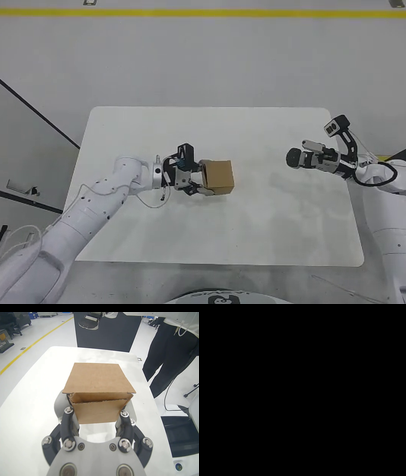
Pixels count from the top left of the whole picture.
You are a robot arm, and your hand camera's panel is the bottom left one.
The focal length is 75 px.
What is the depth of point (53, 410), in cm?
26.0
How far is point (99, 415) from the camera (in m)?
0.12
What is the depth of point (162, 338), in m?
0.55
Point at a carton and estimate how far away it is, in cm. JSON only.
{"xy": [96, 380], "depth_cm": 10.1}
